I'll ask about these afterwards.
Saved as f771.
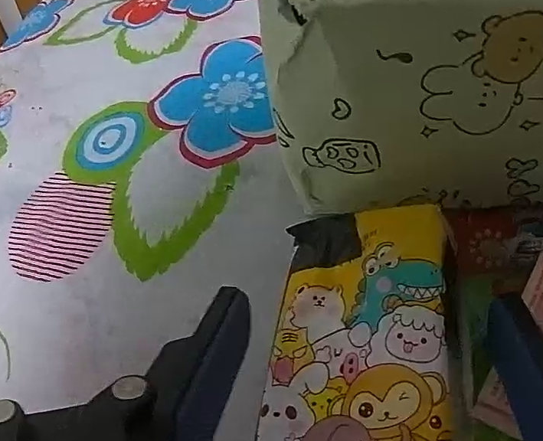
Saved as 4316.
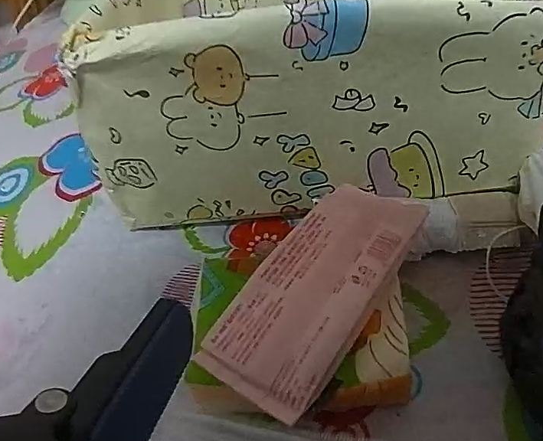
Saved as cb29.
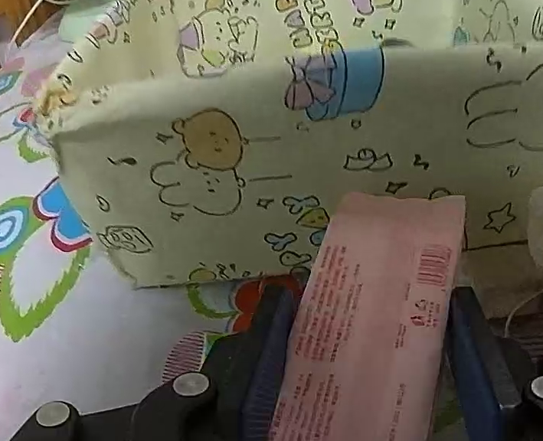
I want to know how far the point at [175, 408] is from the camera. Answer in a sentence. The point at [175, 408] has a depth from the camera of 77 mm.
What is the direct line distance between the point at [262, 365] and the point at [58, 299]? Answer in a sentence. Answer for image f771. The Euclidean distance from the point at [262, 365] to the point at [58, 299] measures 87 mm.
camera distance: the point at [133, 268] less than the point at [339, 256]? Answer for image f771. No.
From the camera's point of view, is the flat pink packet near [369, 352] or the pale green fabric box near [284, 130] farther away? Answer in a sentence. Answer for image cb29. Depth comparison of the pale green fabric box near [284, 130] and the flat pink packet near [369, 352]: the farther is the pale green fabric box.
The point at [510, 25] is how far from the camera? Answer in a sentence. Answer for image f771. The point at [510, 25] lies at roughly 92 mm from the camera.
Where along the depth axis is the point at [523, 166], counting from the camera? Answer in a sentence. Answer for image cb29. The z-distance from the camera to the point at [523, 166] is 151 mm.
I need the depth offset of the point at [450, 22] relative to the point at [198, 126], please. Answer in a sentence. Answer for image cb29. Taking the point at [198, 126] as the reference, the point at [450, 22] is farther away by 114 mm.
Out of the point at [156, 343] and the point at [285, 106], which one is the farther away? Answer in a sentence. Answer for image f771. Measured from the camera, the farther of the point at [156, 343] and the point at [285, 106] is the point at [156, 343].
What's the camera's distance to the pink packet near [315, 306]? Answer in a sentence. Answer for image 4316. Looking through the camera, the pink packet near [315, 306] is about 145 mm away.
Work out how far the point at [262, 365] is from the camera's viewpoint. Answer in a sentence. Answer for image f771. The point at [262, 365] has a depth from the camera of 147 mm.
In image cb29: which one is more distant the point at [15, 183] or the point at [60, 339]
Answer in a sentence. Comparing the point at [15, 183] with the point at [60, 339], the object at greater depth is the point at [15, 183].
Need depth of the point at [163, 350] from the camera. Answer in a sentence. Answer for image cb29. The camera sees the point at [163, 350] at a depth of 185 mm.
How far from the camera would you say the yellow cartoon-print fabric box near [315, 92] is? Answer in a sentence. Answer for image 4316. Seen from the camera, the yellow cartoon-print fabric box near [315, 92] lies at a depth of 164 mm.
